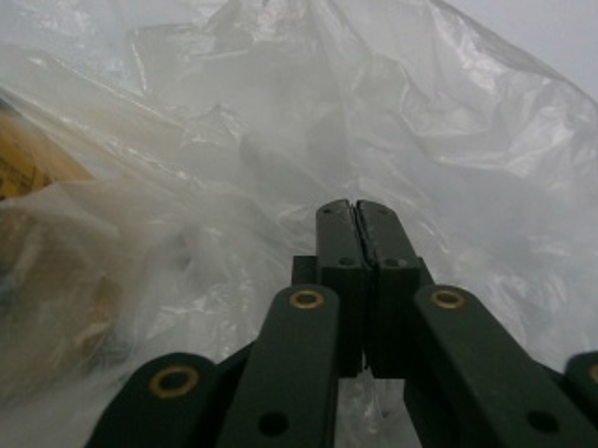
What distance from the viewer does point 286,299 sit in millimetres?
72

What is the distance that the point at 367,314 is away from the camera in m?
0.080

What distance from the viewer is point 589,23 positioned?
15.2cm

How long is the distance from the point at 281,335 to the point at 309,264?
0.030m

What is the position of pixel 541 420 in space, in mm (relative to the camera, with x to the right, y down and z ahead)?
(29, 23, 46)

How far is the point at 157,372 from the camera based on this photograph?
0.060m

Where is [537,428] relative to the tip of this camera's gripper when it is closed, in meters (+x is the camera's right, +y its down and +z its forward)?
(0.011, 0.018, -0.066)

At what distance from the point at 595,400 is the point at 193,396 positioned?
53mm

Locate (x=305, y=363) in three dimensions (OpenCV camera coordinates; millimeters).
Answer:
(1, 20, 57)

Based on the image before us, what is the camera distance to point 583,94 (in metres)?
0.136

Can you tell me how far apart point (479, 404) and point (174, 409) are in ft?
0.125

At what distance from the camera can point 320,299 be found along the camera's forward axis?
72 millimetres

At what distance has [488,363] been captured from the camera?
0.054 meters

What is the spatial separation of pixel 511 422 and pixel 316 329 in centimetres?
3.0

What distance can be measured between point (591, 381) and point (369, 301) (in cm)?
3.8

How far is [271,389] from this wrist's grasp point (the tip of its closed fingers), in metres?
0.064

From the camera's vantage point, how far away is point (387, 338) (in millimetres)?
77

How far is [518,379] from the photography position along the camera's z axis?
0.167 ft

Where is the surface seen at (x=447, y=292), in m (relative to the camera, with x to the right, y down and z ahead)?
(0.027, 0.012, 0.071)
